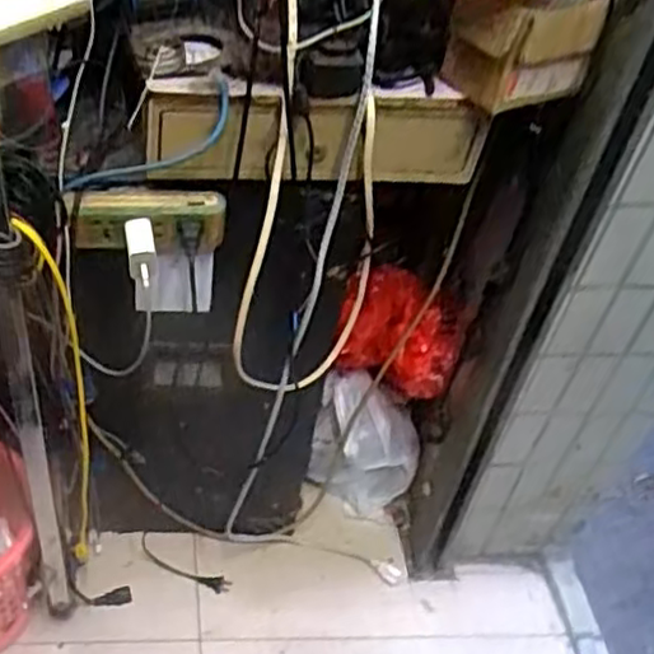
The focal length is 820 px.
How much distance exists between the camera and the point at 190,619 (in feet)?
3.930

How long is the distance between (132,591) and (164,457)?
246mm

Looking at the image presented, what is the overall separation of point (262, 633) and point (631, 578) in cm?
76.2

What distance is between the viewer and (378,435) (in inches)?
53.72

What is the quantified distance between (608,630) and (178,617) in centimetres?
76.2

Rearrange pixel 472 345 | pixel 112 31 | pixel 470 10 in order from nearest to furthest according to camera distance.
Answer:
pixel 470 10 → pixel 112 31 → pixel 472 345

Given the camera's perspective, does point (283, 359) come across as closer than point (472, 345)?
Yes

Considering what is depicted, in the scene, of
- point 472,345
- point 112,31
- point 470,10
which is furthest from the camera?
point 472,345

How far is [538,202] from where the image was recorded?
1.048 m

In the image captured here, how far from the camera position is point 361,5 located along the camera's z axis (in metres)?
0.824

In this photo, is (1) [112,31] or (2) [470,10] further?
(1) [112,31]

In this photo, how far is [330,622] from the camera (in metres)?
1.229

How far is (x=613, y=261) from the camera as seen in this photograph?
0.997 meters

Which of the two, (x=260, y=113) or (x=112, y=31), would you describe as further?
(x=112, y=31)

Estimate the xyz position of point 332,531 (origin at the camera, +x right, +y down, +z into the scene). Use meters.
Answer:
(0.007, 0.340, 1.346)

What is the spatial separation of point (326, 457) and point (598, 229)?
0.582 m

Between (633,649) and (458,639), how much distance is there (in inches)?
14.64

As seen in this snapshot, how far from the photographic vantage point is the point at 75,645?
112.9 centimetres

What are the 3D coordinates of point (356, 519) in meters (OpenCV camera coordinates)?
(0.047, 0.325, 1.372)

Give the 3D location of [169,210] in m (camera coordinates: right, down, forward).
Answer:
(-0.163, -0.114, 0.849)

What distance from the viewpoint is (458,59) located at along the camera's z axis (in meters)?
0.844

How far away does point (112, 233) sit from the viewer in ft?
2.828

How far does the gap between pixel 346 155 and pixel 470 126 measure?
12.2 centimetres
